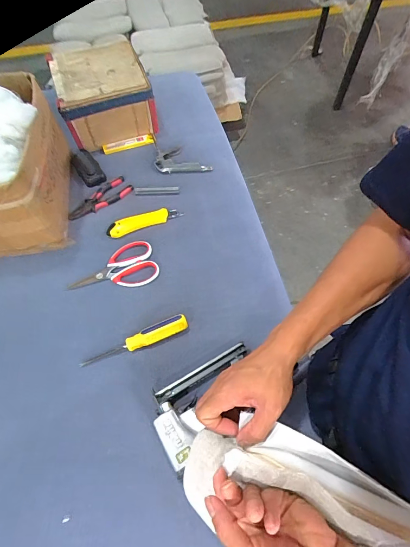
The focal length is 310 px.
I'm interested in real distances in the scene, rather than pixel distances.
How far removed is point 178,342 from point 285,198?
1306mm

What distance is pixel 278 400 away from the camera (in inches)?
12.91

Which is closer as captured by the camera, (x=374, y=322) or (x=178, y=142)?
(x=374, y=322)

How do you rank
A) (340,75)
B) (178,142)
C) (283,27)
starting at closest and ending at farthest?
(178,142) → (340,75) → (283,27)

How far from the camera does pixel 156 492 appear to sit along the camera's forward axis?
0.459m

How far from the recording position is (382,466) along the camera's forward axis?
310 mm

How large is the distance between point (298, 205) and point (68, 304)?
1.351 meters

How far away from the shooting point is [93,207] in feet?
2.269

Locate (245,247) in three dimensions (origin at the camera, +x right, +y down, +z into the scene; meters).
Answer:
(0.089, -0.056, 0.663)

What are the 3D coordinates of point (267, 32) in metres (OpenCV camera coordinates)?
(0.455, -1.748, 2.225)

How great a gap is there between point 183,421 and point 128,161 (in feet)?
1.948

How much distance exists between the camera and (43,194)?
0.564 metres

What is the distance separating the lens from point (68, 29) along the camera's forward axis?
67.09 inches

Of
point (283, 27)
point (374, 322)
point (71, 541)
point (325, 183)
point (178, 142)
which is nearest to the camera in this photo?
point (374, 322)

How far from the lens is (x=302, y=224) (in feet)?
5.159

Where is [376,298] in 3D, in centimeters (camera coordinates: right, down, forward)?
(20.6, 3.0, 36.7)

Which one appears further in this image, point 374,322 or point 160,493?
point 160,493

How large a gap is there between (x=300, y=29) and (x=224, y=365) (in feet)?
8.335

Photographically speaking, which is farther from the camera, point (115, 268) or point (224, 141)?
point (224, 141)

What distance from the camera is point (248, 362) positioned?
0.350 m

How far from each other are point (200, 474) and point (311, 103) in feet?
7.483

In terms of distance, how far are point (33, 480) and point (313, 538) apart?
0.419 meters

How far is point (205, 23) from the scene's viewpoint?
1884 mm
